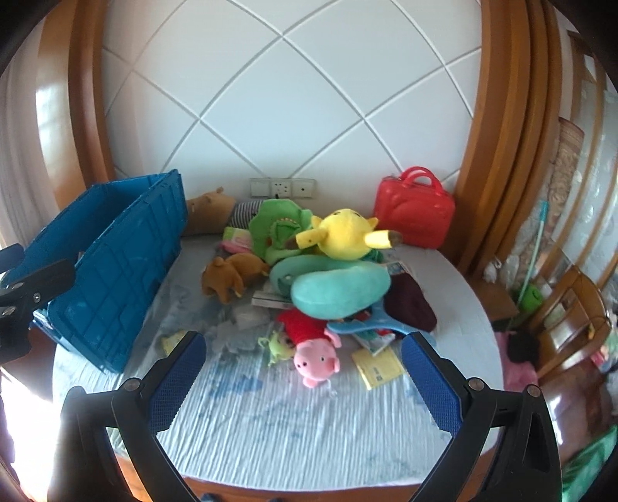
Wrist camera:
Prompt: how far away is the striped cloth near x=309, y=421 from the camera in this shot
Response: approximately 0.412 metres

Prompt: Compare the depth of the spot at x=353, y=457 and the spot at x=350, y=235; which is closer to the camera?
Response: the spot at x=353, y=457

Prompt: Say the depth of the spot at x=451, y=390.
Response: approximately 0.063 metres

